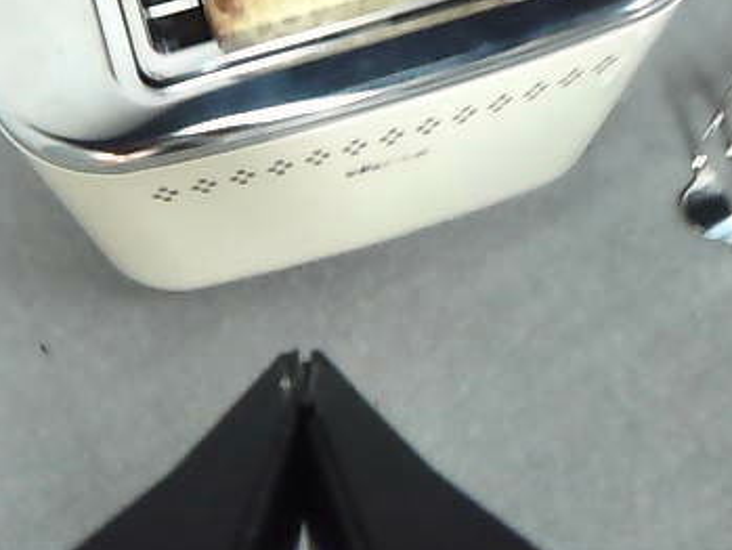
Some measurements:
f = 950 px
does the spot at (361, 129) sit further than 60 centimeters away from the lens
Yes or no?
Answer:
No
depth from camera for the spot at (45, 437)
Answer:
Roughly 44.3 centimeters
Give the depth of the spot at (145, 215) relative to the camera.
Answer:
Roughly 33.5 centimeters
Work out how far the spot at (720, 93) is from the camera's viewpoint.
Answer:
Roughly 49.5 centimeters
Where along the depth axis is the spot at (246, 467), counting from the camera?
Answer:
Roughly 9.8 centimeters
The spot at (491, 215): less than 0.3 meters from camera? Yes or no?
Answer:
No
